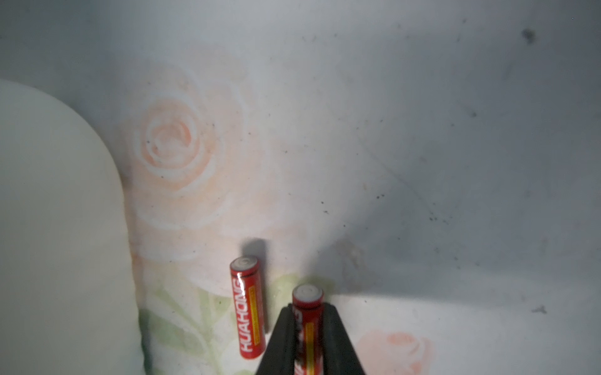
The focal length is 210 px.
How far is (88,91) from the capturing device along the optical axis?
0.096 meters

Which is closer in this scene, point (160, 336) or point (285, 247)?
point (285, 247)

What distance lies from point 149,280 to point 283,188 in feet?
0.308

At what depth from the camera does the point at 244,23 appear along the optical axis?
81 mm

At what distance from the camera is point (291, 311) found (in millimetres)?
87

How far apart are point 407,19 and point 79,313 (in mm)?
162

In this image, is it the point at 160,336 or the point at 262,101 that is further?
the point at 160,336

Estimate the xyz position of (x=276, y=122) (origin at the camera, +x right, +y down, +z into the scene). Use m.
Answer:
(-0.010, -0.027, 0.089)

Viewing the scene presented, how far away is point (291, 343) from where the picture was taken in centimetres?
7.2

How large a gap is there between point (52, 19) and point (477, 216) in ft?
0.646

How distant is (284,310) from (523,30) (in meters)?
0.130

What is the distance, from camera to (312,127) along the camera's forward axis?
0.288ft

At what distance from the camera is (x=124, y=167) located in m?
0.103

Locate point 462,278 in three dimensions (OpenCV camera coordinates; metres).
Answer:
(0.074, 0.037, 0.096)

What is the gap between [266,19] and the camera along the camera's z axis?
80mm

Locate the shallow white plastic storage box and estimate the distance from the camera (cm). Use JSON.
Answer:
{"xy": [59, 227], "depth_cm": 7.4}

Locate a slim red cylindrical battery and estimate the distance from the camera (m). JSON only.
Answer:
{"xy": [306, 300], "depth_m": 0.084}

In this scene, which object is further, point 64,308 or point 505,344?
point 505,344

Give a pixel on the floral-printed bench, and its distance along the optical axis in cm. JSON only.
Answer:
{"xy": [422, 162], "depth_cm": 8.6}

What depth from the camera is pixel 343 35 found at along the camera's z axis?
0.258ft
